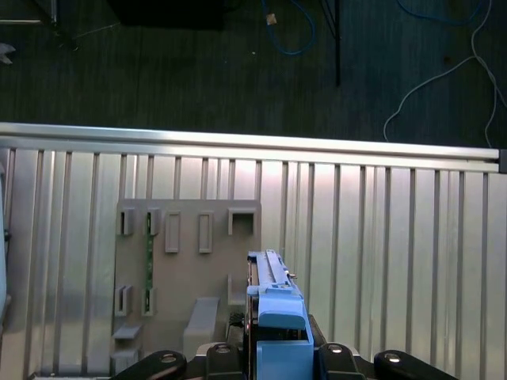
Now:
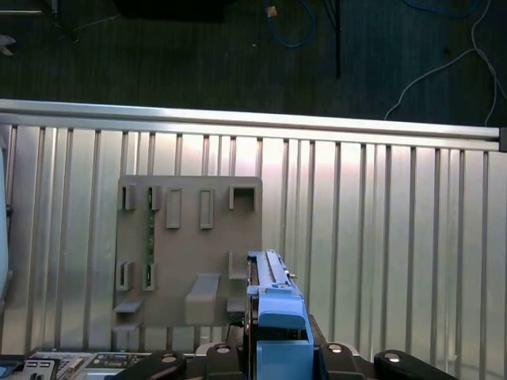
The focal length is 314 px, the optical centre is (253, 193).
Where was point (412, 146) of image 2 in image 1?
[411, 168]
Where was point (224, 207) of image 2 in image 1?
[223, 231]
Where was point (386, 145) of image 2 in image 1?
[386, 167]
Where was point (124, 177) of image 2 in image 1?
[123, 201]
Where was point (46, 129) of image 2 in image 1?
[44, 152]
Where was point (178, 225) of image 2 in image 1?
[177, 249]
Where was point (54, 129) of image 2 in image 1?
[52, 152]
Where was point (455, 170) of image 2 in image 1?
[454, 191]
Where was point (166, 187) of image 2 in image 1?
[165, 211]
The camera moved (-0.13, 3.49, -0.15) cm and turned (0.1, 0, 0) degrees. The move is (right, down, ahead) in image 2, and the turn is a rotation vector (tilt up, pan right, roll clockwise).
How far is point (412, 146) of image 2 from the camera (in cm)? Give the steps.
Match in image 1: (411, 168)
Lens distortion: small
With the camera's turn undone = (411, 168) rotated by (-0.1, 0, 0) degrees = (411, 169)
Disparity in y = 169 − 146 = 23 px
Pixels from centre = 169 − 193 = -24 px
Depth = (focal length × move down − pixels from centre × move ahead) / disparity = (314 × 3.49 − (-24) × (-0.15)) / 23 = (1095.86 − 3.6) / 23 = 1092.26 / 23 = 47.5 cm
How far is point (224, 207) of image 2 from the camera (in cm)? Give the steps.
Match in image 1: (223, 231)
Lens distortion: small
With the camera's turn undone = (223, 231) rotated by (-0.1, 0, 0) degrees = (223, 232)
Disparity in y = 232 − 207 = 25 px
Pixels from centre = 232 − 193 = 39 px
Depth = (focal length × move down − pixels from centre × move ahead) / disparity = (314 × 3.49 − 39 × (-0.15)) / 25 = (1095.86 − (-5.85)) / 25 = 1101.71 / 25 = 44.1 cm
